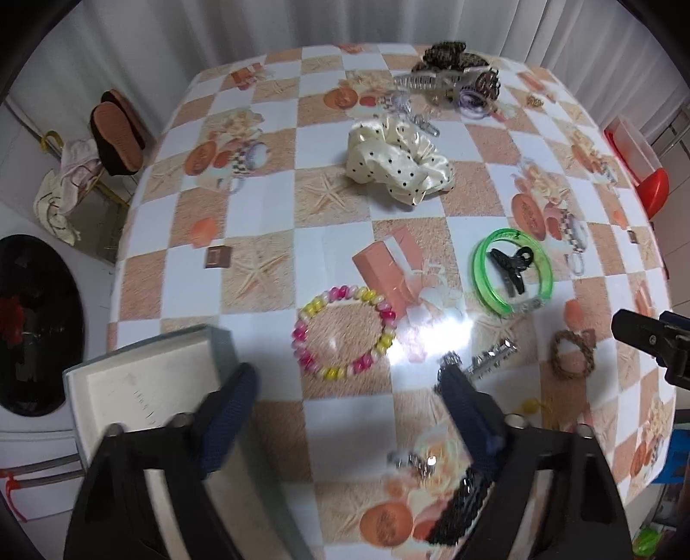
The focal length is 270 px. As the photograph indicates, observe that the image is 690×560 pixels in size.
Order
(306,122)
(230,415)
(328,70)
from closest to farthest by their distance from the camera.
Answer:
1. (230,415)
2. (306,122)
3. (328,70)

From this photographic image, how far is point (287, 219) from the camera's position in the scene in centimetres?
21.4

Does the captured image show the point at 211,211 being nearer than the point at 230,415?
No

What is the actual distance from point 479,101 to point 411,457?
0.398 meters

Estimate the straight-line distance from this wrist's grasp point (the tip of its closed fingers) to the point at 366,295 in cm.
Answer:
7.5

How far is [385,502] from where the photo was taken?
155 mm

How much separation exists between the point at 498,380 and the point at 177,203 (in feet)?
1.113

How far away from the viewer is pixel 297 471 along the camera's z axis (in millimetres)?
164

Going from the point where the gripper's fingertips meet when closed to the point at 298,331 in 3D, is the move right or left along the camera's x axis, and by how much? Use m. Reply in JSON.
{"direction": "left", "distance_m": 0.036}

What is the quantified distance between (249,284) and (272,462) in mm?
141

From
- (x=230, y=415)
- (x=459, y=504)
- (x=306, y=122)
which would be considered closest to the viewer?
(x=230, y=415)

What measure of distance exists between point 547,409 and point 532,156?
27.8 centimetres

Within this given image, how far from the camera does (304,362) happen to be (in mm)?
185

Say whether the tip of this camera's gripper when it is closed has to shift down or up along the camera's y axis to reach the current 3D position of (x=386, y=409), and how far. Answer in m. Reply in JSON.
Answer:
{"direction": "down", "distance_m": 0.046}

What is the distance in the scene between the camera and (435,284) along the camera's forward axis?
0.645ft

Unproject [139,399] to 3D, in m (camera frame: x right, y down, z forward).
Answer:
(-0.186, 0.095, 0.170)

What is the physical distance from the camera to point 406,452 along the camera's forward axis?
0.166 meters

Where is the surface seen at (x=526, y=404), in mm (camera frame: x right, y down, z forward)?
(146, 90, 168)

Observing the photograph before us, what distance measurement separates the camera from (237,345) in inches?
7.43

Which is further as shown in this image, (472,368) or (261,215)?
(261,215)

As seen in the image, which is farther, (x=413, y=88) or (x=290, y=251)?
(x=413, y=88)

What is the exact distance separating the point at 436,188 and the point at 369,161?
6.3 centimetres

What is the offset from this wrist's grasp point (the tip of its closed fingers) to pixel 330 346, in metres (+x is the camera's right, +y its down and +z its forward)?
(-0.012, 0.002, 0.057)

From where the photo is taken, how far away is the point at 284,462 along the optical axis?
166 mm

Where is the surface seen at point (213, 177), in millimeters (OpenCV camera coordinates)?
(-138, -120, 229)

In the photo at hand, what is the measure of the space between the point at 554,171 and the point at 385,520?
403mm

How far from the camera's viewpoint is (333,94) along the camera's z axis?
0.856 ft
